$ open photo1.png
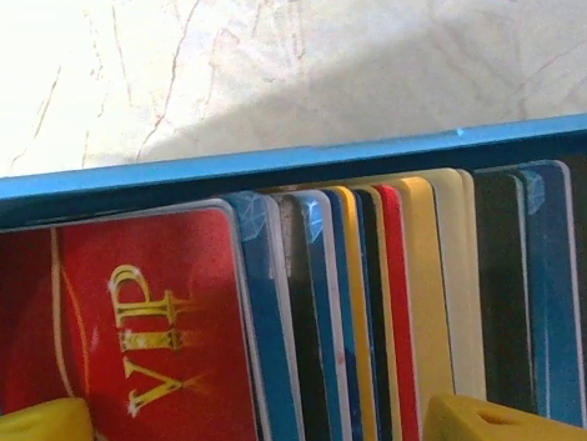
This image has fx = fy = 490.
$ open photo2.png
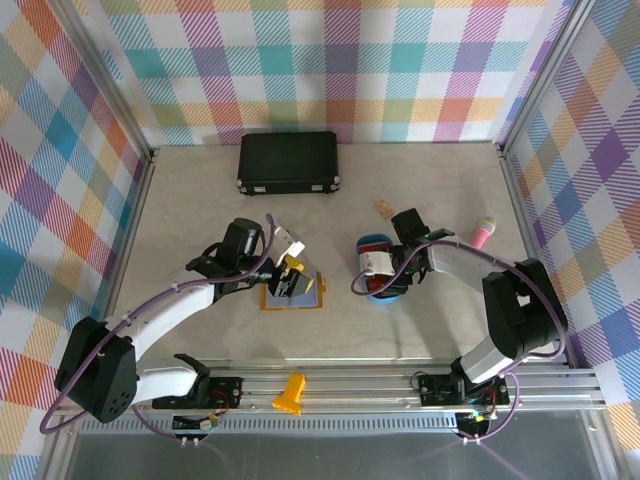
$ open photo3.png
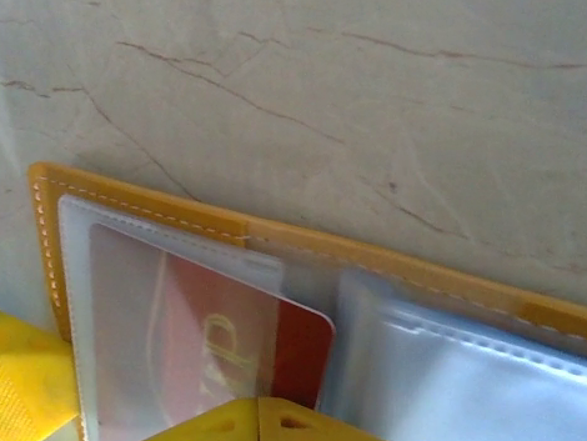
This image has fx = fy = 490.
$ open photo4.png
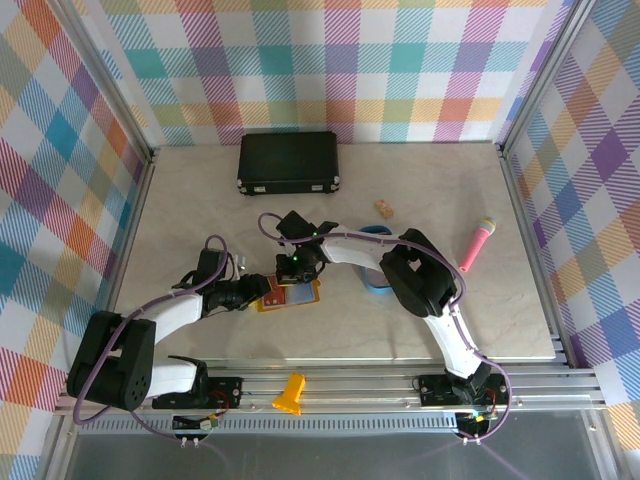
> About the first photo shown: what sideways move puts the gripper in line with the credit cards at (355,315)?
It's 17 mm to the right.
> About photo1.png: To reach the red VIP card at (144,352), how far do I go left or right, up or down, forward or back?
I'd say 20 mm to the left, 17 mm up and 1 mm forward.
